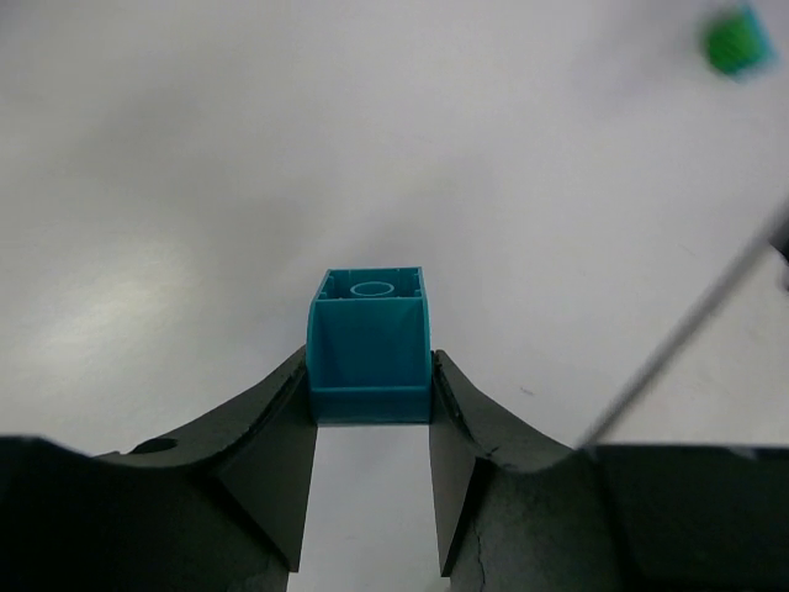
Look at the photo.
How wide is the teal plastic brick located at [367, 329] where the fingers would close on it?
~0.031 meters
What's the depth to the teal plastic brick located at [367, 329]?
~0.124 meters
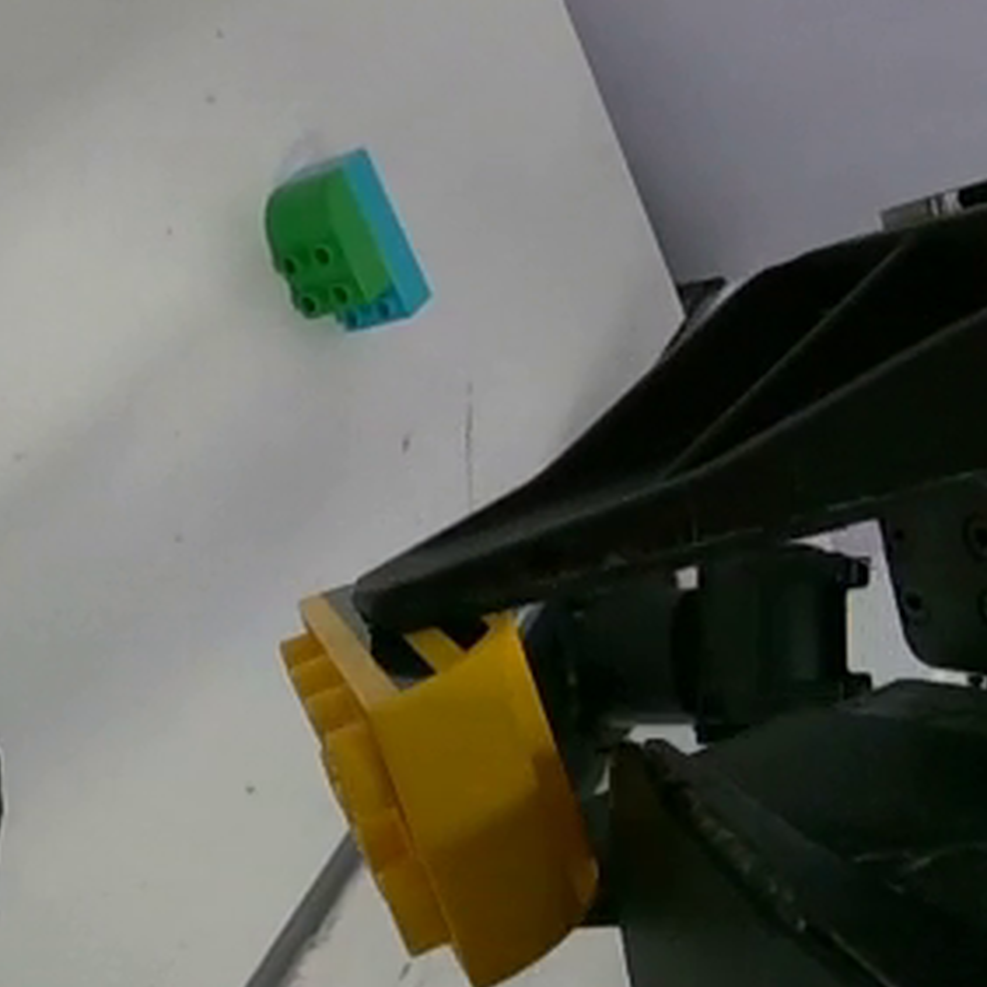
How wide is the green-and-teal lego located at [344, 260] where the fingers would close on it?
~0.048 meters
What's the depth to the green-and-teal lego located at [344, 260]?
~0.503 meters
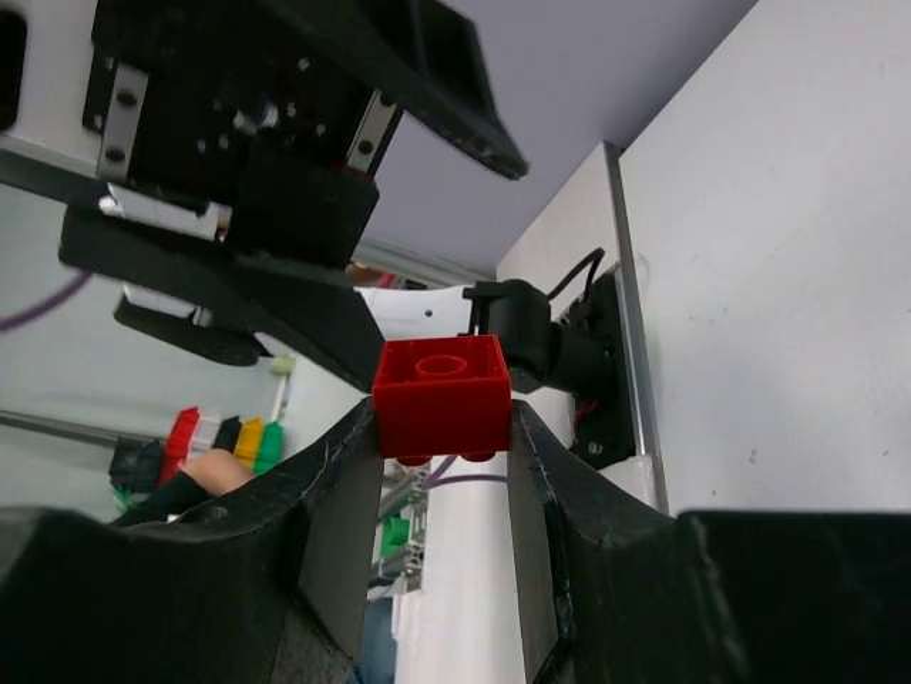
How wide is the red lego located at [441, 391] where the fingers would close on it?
~0.031 meters
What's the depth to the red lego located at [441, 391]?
~0.127 meters
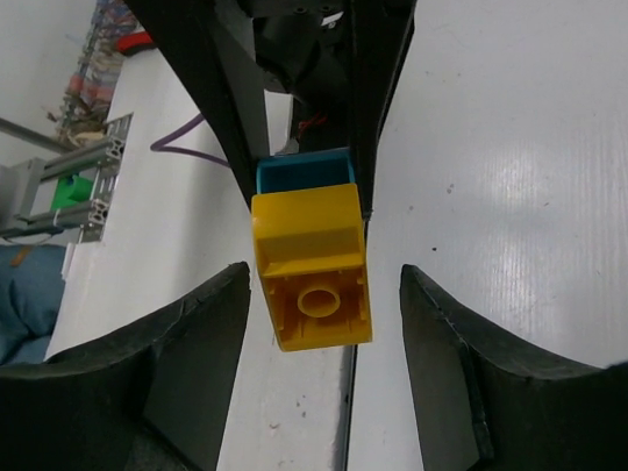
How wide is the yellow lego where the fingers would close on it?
~0.030 meters
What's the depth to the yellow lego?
~0.129 meters
